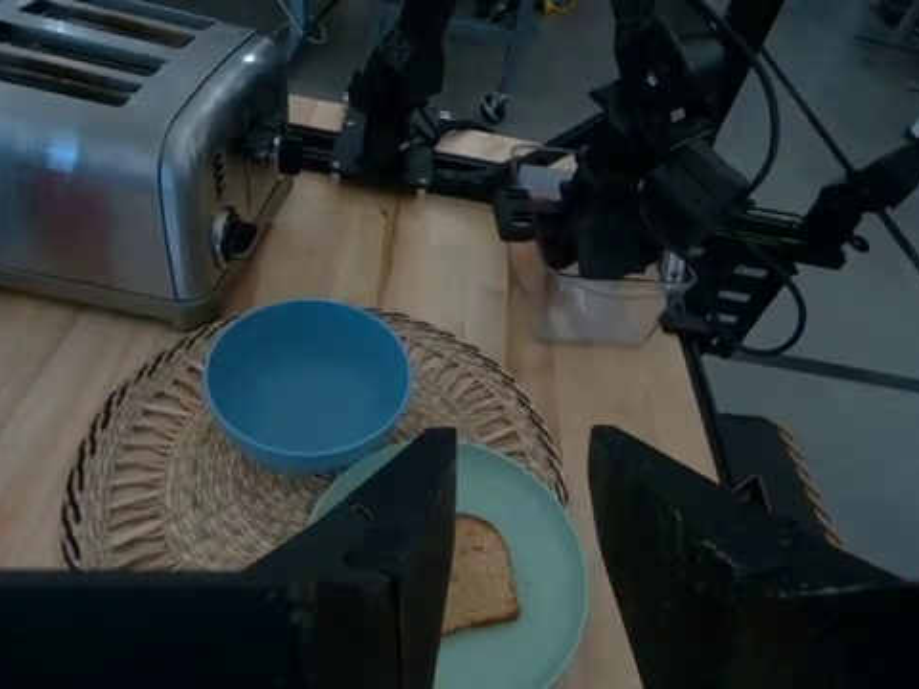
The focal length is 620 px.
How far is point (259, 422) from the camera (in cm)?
47.7
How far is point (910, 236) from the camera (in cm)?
304.5
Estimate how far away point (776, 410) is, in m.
2.01
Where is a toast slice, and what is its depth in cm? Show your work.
Position in the image: (481, 600)
Opposite edges: (480, 627), (493, 526)
Span in pixels = √((493 - 480)² + (627 - 526)²) = 102 px
Real span ≈ 7.2 cm
Distance from the camera = focal length · real span / span in pixels = 620 · 7.2 / 102 = 43.8 cm
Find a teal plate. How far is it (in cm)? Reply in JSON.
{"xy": [515, 653], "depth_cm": 41.2}
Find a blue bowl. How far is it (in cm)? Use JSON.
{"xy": [307, 379], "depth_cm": 51.6}
